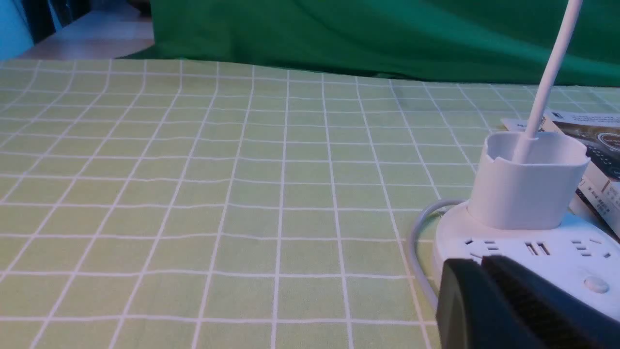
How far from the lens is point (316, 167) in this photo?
443 millimetres

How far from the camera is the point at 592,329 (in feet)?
0.288

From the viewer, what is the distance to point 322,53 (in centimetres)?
63.1

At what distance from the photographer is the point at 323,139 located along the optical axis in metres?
0.492

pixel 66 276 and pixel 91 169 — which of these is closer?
pixel 66 276

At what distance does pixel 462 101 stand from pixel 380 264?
0.329 metres

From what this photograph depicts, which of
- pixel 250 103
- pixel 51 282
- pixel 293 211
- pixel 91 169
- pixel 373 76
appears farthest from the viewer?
pixel 373 76

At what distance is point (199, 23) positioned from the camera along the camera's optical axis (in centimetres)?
63.0

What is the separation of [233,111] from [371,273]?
11.89 inches

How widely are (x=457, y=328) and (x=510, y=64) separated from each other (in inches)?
23.48

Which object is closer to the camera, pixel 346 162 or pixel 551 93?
pixel 346 162

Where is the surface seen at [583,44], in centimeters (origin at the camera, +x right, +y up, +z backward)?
(37.6, 18.7, -60.7)

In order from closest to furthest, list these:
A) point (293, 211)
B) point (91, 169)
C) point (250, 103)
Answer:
point (293, 211)
point (91, 169)
point (250, 103)

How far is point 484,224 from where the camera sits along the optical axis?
0.323 m

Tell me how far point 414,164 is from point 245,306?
0.237m

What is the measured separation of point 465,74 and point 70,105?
1.726ft

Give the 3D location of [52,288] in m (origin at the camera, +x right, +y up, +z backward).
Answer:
(-0.183, -0.077, -0.311)

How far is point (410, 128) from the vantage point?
20.30 inches

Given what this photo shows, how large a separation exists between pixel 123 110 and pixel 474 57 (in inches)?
18.52

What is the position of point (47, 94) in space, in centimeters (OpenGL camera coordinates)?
(-34.5, 11.1, -57.4)

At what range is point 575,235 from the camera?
1.040 ft

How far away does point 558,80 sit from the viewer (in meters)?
0.625

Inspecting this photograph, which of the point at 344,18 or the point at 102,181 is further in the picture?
the point at 344,18
